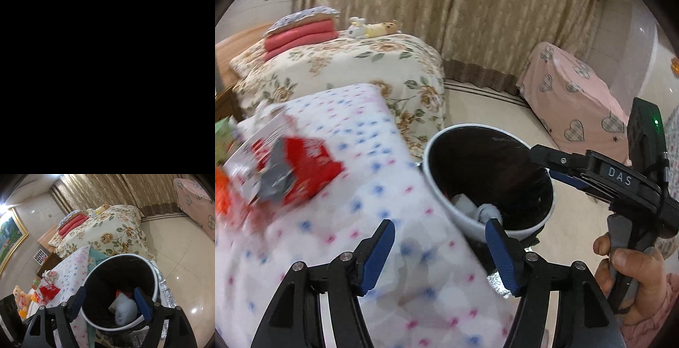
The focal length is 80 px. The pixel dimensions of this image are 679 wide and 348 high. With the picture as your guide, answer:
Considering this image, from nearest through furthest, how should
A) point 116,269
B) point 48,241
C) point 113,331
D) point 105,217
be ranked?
point 113,331, point 116,269, point 105,217, point 48,241

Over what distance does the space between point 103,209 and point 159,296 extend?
4.342 ft

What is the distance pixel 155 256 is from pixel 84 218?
1279 mm

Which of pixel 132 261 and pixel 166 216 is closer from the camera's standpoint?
pixel 132 261

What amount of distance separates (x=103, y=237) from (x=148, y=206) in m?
1.36

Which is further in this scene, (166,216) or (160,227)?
(166,216)

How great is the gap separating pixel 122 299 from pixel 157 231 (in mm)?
1118

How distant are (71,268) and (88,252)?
0.13 metres

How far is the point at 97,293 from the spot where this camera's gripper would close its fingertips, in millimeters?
143

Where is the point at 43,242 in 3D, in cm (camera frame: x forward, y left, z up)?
(128.5, 140.3, 51.1)

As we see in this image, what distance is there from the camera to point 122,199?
1.29 metres

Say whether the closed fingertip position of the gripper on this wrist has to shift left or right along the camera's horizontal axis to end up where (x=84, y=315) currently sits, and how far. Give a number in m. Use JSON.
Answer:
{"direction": "left", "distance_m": 0.058}

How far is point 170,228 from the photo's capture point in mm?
865

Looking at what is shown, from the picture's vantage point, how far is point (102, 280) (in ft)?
0.90

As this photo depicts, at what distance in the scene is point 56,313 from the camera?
2.16 inches

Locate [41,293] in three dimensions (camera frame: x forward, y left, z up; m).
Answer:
(0.200, 0.233, -0.095)

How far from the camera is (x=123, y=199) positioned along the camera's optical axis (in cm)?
129.7

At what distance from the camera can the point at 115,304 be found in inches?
10.19

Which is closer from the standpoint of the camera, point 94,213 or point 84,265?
point 84,265

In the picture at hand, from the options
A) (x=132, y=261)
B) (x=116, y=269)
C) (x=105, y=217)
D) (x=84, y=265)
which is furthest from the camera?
(x=105, y=217)

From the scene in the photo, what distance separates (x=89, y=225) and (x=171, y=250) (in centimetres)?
95.2

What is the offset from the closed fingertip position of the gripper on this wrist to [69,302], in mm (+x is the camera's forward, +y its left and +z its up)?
(-53, 45, -3)

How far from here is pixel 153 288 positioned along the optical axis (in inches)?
5.48

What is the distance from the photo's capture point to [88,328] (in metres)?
0.16

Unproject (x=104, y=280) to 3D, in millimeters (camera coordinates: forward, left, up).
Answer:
(278, 17, -49)

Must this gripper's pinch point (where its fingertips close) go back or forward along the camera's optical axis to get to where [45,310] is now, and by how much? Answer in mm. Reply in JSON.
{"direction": "back", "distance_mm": 73}

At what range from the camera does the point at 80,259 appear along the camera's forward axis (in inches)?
13.13
